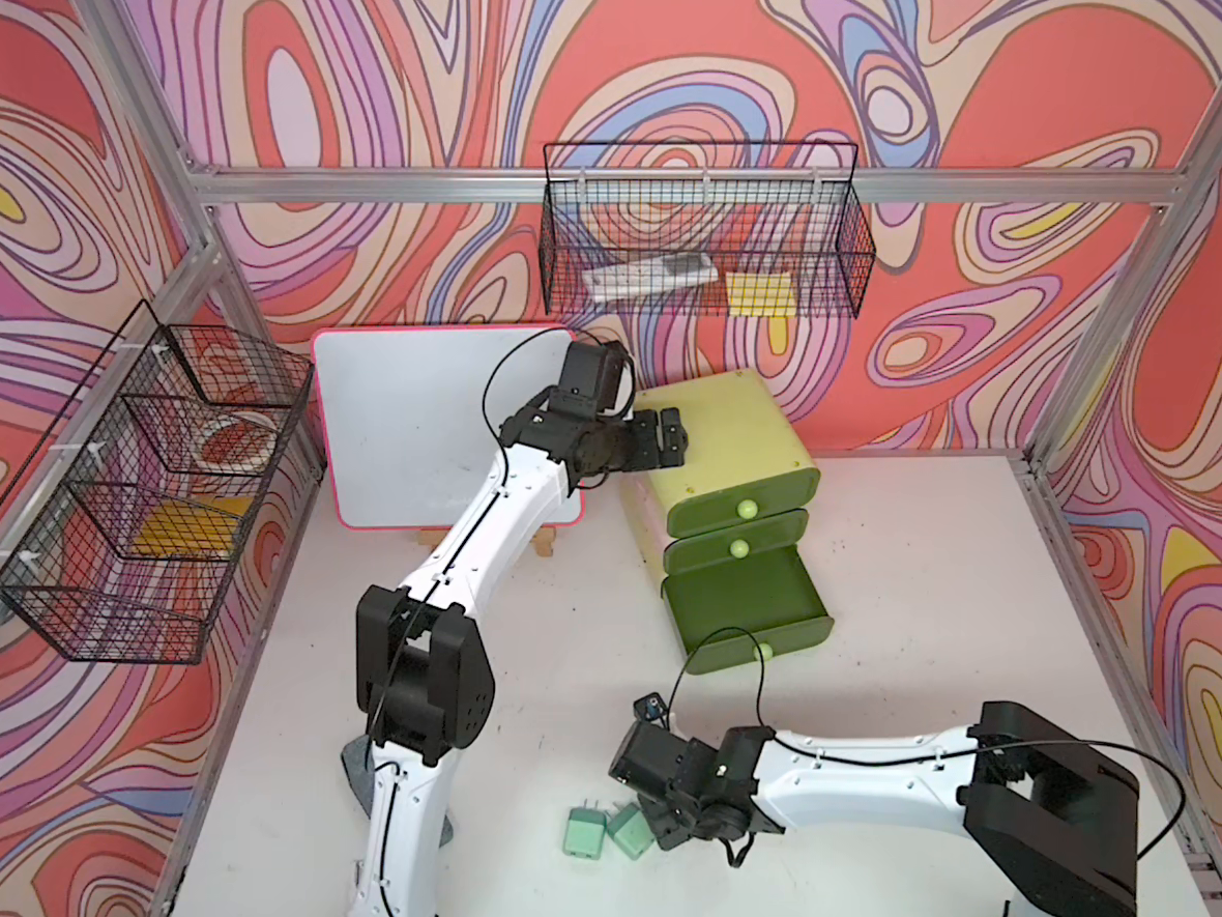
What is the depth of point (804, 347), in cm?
111.5
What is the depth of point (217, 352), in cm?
95.2
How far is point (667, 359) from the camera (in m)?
1.13
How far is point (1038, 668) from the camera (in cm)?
99.0
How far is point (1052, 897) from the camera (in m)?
0.48
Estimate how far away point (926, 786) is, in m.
0.50
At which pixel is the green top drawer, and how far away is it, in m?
(791, 489), 0.922 m
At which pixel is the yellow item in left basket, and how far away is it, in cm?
(177, 527), 72.9 cm
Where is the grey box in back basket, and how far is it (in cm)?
(620, 278), 90.6 cm
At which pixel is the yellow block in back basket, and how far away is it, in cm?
(757, 288), 92.2 cm
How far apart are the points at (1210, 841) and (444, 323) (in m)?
1.17
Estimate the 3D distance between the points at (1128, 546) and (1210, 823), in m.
0.35
